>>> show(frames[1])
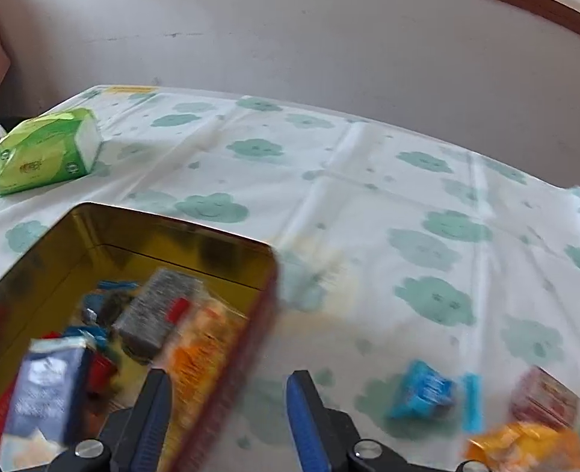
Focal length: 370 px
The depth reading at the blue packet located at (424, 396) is 0.188 metres.
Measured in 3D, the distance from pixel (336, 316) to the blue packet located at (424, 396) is 0.086 metres.
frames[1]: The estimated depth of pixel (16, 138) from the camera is 0.355 metres.
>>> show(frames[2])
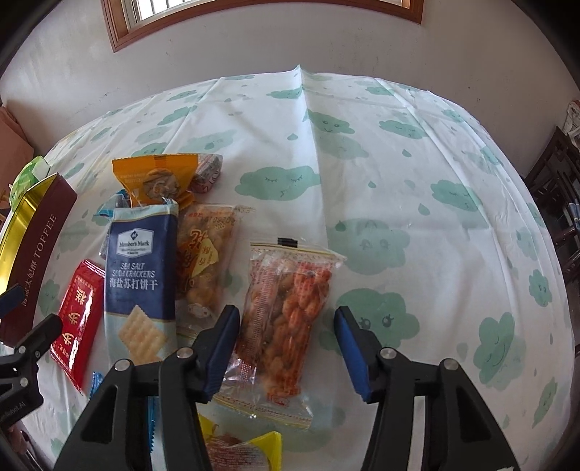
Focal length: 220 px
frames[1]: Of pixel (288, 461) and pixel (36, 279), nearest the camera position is pixel (288, 461).
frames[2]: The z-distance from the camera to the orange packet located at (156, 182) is 0.139 metres.
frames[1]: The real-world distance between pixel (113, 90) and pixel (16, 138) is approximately 0.328 metres.
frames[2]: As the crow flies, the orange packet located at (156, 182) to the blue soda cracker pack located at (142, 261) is 0.066 metres.
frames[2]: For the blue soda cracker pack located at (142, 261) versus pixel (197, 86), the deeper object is pixel (197, 86).
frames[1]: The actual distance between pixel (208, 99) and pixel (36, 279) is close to 0.411 metres.
